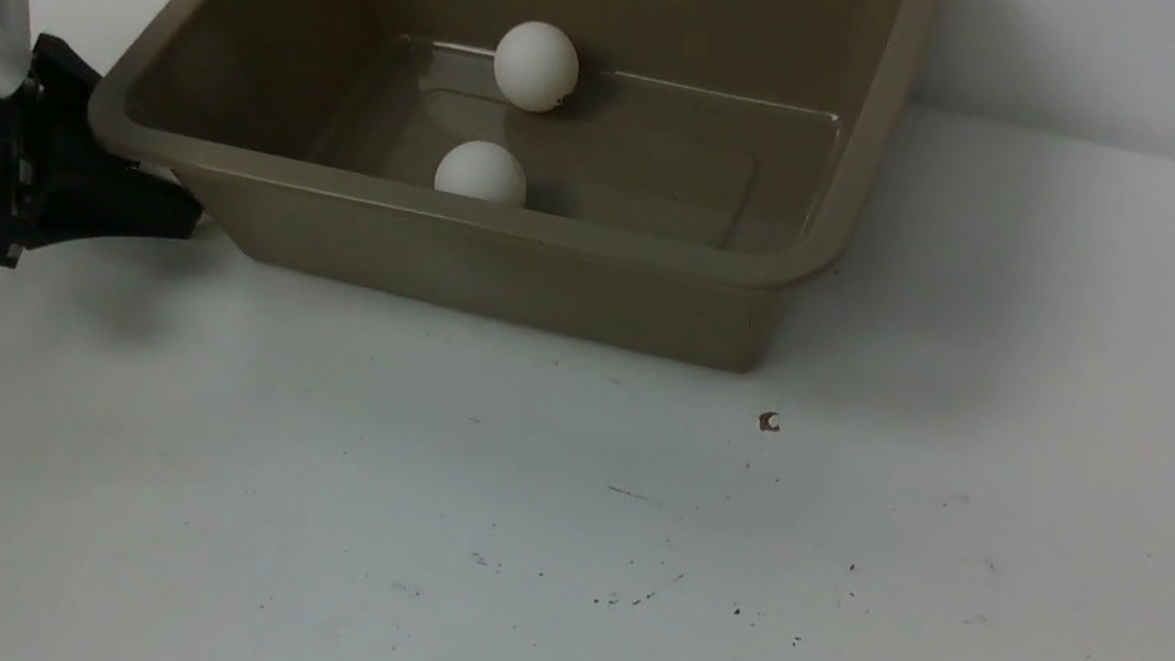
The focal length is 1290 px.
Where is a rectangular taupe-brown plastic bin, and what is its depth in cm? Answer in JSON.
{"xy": [303, 86], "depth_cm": 61.7}
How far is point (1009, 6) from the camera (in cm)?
56.4
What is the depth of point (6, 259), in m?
0.507
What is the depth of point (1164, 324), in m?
0.528
